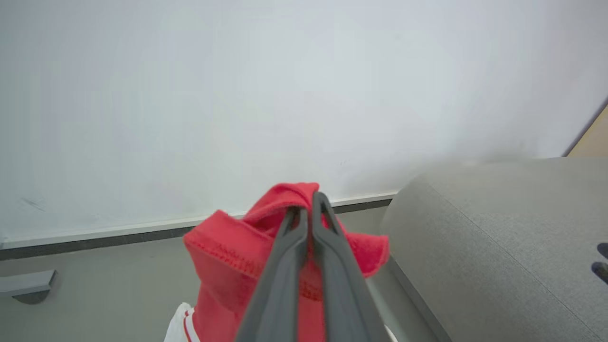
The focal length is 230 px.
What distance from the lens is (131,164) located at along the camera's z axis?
539 mm

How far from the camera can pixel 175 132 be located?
531mm

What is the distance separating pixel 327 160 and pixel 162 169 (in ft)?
1.494

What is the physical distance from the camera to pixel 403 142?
79.1 cm

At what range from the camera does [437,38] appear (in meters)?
0.606

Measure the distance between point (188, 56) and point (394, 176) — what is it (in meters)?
0.752

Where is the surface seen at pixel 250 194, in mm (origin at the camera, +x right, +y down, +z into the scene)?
(-166, 41, 708)

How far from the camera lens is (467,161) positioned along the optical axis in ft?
3.181

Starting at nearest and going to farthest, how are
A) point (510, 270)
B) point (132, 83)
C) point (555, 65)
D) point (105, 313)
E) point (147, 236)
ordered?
point (510, 270), point (132, 83), point (105, 313), point (147, 236), point (555, 65)

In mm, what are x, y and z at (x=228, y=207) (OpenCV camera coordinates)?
(-232, 82, 710)

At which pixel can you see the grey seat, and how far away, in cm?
[499, 247], 41.3 cm

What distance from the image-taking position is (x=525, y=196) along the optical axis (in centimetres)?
49.0

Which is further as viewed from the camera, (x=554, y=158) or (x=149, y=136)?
(x=554, y=158)

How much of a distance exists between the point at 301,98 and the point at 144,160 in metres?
0.409

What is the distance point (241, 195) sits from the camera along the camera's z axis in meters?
0.699

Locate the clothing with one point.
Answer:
(228, 251)

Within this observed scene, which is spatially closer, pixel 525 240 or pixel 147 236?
pixel 525 240

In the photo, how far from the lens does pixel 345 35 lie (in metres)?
0.530

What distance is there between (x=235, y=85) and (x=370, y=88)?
353mm
